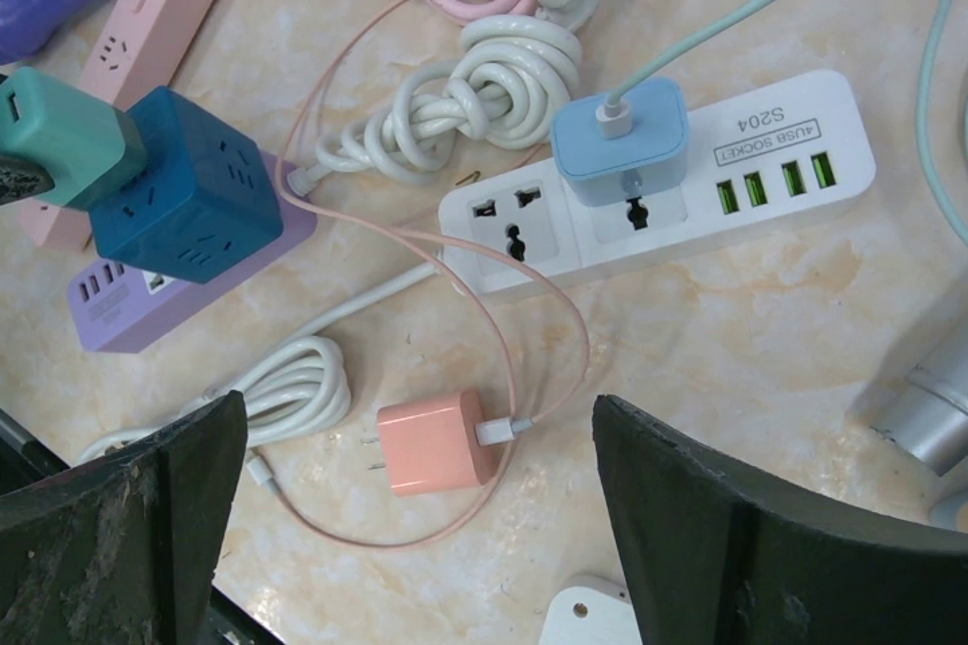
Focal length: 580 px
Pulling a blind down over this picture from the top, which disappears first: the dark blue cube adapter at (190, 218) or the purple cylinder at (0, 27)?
The purple cylinder

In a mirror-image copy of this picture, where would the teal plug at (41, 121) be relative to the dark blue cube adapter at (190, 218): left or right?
Right

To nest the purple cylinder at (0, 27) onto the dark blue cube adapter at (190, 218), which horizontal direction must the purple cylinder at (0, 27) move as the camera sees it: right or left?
Right

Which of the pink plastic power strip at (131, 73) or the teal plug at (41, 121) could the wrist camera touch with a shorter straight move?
The teal plug

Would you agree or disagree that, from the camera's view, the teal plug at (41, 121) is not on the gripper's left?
Disagree

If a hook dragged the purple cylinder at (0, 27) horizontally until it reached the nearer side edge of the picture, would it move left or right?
Left

